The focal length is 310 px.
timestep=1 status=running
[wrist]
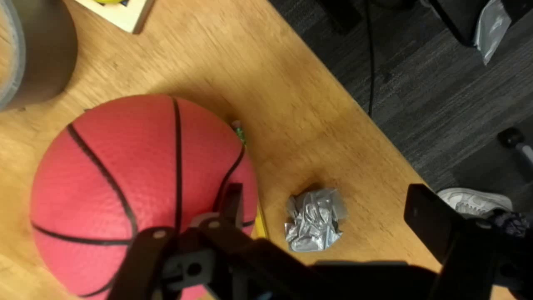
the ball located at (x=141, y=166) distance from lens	13.0 centimeters
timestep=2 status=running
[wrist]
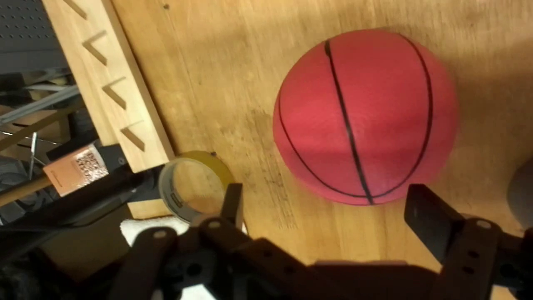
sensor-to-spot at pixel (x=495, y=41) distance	22.5 centimeters
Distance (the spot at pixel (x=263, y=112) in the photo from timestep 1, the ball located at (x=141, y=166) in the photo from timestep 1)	10.9 centimeters
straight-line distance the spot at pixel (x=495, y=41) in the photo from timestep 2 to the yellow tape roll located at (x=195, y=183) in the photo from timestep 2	30.5 centimeters
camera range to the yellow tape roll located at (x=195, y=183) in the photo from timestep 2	35.2 centimeters
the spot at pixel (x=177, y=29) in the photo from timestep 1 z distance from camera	20.2 centimeters
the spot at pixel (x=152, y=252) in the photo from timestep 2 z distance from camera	9.7 centimeters
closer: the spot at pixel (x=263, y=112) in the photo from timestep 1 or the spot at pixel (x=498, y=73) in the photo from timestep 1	The spot at pixel (x=263, y=112) in the photo from timestep 1
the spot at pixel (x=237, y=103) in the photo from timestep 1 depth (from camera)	21.8 centimeters
